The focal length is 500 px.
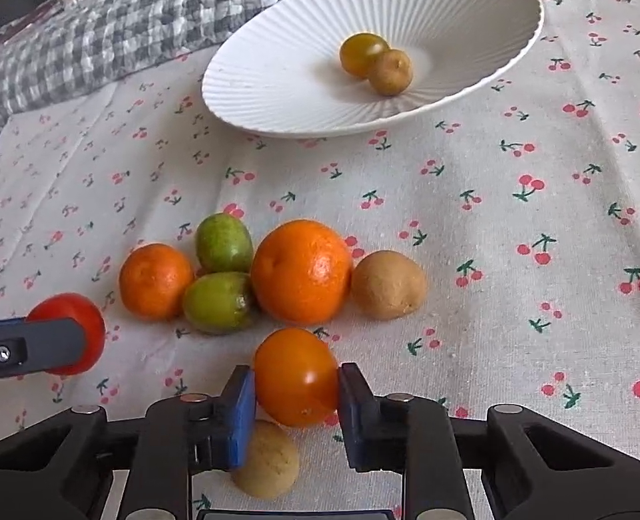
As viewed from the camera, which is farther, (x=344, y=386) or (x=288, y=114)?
(x=288, y=114)

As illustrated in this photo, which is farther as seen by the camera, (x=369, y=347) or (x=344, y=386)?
(x=369, y=347)

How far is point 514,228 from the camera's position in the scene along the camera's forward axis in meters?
0.200

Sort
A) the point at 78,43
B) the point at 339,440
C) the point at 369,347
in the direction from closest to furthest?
the point at 339,440, the point at 369,347, the point at 78,43

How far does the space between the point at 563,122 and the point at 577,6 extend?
13.2 centimetres

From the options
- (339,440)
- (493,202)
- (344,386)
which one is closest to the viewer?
(344,386)

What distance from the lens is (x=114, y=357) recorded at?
8.98 inches

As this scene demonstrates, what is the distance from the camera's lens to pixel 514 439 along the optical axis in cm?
7.7

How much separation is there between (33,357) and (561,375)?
18.6 centimetres

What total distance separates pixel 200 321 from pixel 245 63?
7.65 inches

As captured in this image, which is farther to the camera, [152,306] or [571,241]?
[152,306]

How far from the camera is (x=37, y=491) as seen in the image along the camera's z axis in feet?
0.187

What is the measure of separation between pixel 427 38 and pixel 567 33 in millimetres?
97

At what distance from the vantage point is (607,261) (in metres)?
0.175

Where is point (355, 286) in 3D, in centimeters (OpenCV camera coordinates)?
(1.4, 1.0, 19.0)

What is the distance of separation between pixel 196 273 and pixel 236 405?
0.152 meters

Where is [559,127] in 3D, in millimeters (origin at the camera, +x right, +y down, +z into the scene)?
(125, -68, 231)

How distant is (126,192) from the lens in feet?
1.074

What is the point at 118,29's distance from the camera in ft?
1.484

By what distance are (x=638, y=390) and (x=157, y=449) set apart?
15.1cm

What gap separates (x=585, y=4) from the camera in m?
0.284

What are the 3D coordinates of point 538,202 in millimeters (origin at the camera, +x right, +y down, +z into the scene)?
(97, -25, 205)

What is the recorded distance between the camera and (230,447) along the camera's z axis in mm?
94
